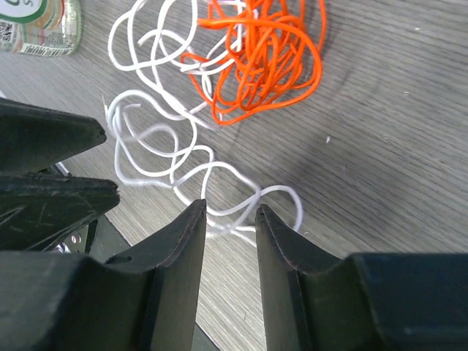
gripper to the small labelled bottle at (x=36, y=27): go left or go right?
left
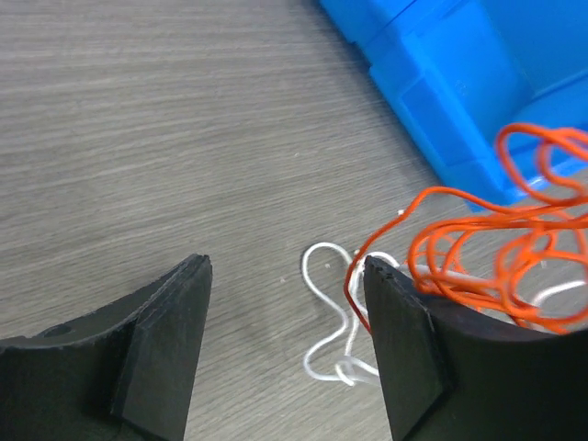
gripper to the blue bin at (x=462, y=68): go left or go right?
right
